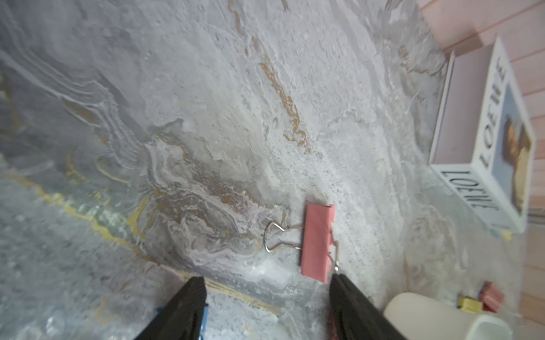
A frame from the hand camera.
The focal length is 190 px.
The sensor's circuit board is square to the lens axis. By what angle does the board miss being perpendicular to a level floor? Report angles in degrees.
about 61°
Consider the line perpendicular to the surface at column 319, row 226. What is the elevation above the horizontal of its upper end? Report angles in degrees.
about 36°
